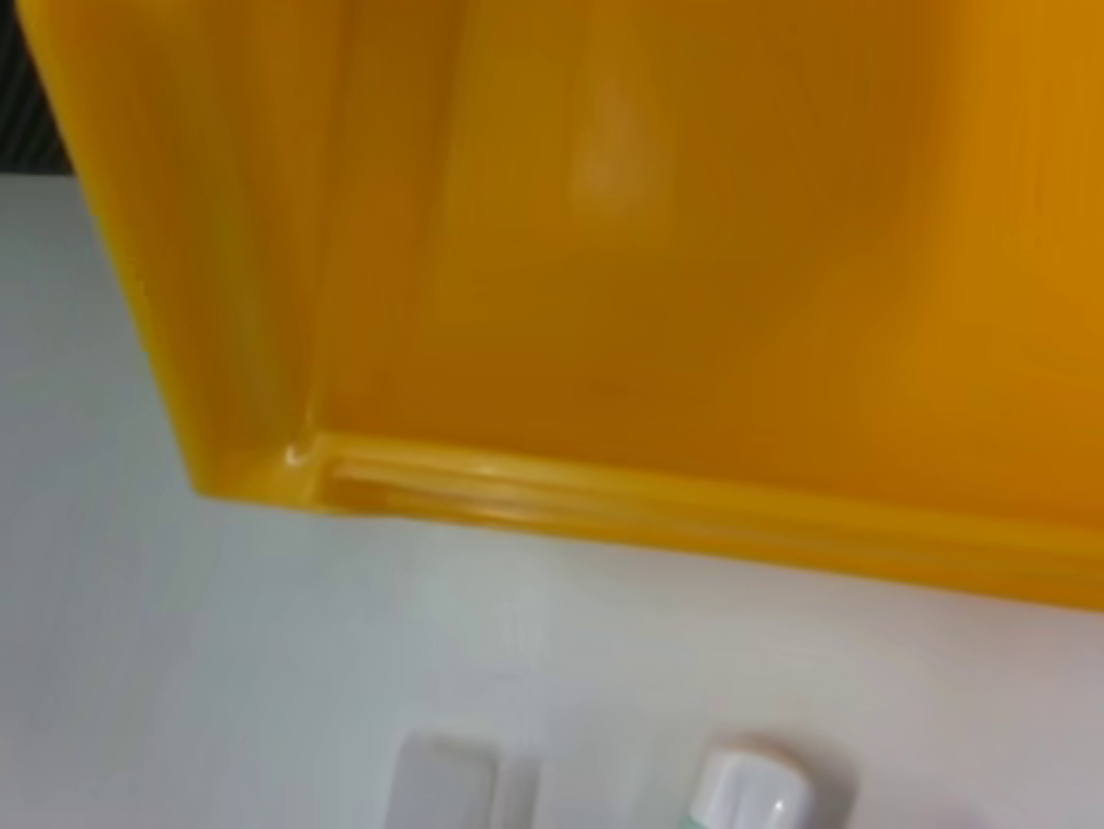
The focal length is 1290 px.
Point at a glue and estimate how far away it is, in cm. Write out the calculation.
Position in the image: (444, 791)
Edges: (393, 780), (493, 791)
Size in pixels = √((493 − 393)² + (791 − 780)²) = 101 px
Actual size ≈ 1.5 cm
Distance = focal length × actual size ÷ size in pixels = 1290 × 1.5 ÷ 101 = 19.2 cm
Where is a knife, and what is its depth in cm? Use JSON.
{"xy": [753, 795], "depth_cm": 18.1}
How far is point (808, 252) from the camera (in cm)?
19.7
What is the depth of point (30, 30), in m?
0.093
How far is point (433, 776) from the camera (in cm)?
19.3
